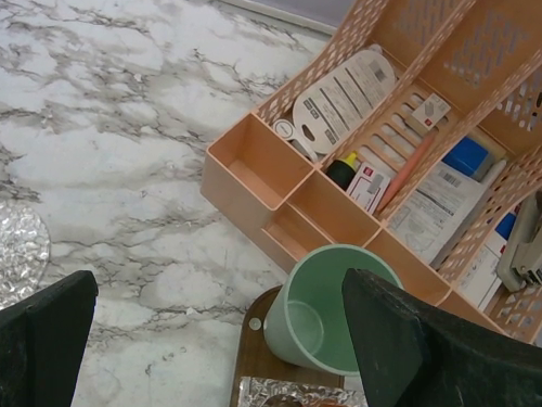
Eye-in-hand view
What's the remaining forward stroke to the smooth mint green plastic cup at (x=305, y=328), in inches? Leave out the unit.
3.8

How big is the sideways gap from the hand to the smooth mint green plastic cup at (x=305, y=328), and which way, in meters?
right by 0.071

